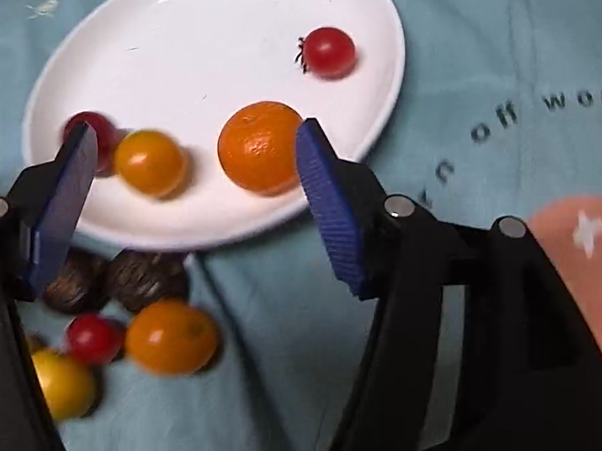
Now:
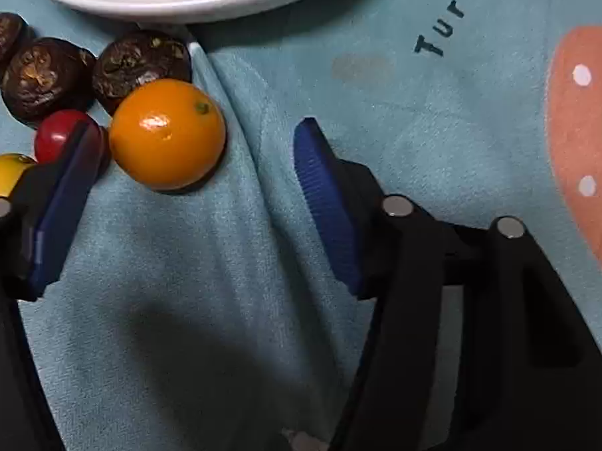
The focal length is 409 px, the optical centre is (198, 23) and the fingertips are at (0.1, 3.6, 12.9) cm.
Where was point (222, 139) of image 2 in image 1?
[215, 346]
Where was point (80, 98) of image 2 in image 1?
[101, 299]
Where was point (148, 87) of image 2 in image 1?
[152, 308]
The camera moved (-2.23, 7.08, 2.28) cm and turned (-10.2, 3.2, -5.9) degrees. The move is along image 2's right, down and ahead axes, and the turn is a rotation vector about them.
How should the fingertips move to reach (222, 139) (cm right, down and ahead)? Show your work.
Same point in image 1: (215, 346)
Lens distortion: too large to triangulate
Estimated depth ≈ 13.1 cm
Right of the camera = (x - centre x) × depth / focal length = (222 - 198) × 13.1 / 409 = 0.8 cm
Down from the camera = (y - centre y) × depth / focal length = (139 - 23) × 13.1 / 409 = 3.7 cm
Offset = (right, down, depth) - fingertips = (0.8, 3.7, 13.1) - (0.1, 3.6, 12.9) = (0.7, 0.1, 0.2) cm
Between the fingers? yes
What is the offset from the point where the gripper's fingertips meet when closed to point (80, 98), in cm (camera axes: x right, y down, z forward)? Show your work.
Same point in image 1: (101, 299)
Lens distortion: too large to triangulate
Estimated depth ≈ 16.7 cm
Right of the camera ≈ -5.0 cm
Down from the camera ≈ 3.2 cm
Offset = (right, down, depth) - fingertips = (-5.0, 3.2, 16.7) - (0.1, 3.6, 12.9) = (-5.1, -0.4, 3.8) cm
Between the fingers? no
